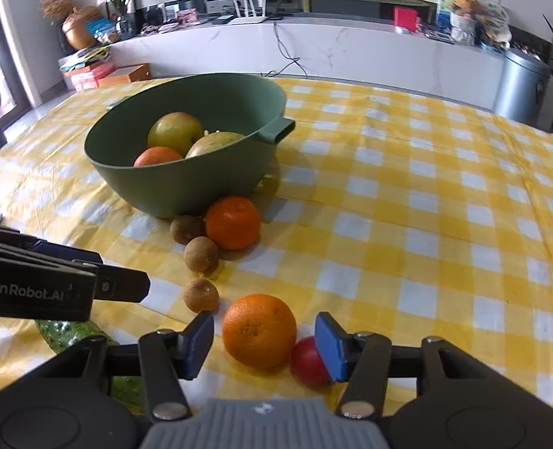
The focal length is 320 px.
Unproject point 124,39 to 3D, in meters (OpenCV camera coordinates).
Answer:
(-1.021, -1.290, 1.745)

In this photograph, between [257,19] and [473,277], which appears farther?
[257,19]

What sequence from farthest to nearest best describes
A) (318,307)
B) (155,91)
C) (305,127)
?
(305,127) > (155,91) > (318,307)

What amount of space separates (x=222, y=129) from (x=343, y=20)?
1551 millimetres

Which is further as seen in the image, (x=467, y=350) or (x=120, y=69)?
(x=120, y=69)

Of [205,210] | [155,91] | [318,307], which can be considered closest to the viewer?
[318,307]

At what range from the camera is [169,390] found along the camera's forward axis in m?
0.061

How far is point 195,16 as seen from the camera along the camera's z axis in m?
1.723

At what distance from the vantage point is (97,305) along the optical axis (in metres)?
0.223

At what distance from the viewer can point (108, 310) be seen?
0.220m

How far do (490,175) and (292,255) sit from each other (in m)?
0.265

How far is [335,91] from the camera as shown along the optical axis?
476 millimetres

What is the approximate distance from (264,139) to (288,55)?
5.151 feet

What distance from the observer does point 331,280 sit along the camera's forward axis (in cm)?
23.1

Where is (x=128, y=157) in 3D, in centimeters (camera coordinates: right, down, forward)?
(-16.2, -7.6, 32.2)

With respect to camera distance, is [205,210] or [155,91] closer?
[205,210]

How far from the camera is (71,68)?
1.715m

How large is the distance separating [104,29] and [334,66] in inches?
63.52

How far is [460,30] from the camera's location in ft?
4.052

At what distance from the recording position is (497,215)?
0.268m

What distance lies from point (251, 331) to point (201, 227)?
0.114 metres

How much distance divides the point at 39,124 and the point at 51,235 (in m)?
0.441

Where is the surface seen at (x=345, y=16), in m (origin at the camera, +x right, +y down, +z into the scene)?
(0.401, -1.197, 1.524)
